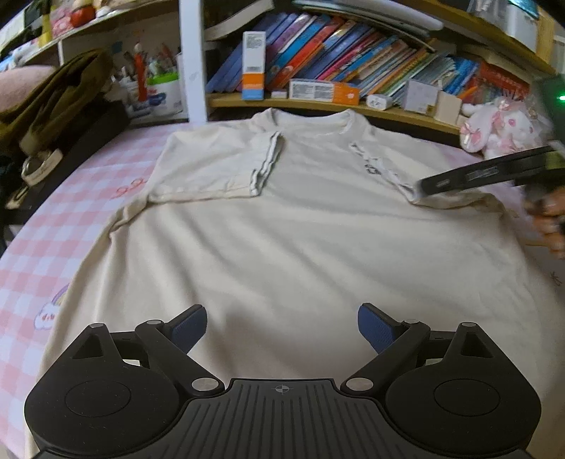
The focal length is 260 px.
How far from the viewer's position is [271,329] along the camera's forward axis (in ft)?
0.548

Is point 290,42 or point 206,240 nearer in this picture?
point 206,240

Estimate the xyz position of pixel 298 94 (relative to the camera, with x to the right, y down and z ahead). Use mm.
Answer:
(29, -294, 460)

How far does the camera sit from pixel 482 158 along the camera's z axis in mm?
446

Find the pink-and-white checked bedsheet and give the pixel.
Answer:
(46, 226)

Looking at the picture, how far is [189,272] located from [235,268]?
0.037m

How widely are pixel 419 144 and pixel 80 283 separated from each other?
52.5 centimetres

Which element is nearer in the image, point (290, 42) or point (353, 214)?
point (353, 214)

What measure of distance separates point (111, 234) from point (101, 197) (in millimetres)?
107

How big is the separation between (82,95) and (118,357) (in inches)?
18.02

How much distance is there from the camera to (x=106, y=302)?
0.169 m

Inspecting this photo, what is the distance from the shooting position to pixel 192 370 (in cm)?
6.5

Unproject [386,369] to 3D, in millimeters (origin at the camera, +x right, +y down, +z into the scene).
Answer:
(30, 36, 66)

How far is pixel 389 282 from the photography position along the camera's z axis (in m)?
0.197

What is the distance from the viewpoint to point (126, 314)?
16.5cm

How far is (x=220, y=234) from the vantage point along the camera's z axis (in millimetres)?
231

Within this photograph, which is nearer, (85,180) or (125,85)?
(85,180)

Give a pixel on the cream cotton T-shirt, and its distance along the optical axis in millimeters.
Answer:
(283, 226), 242 millimeters

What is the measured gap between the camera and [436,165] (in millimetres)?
351
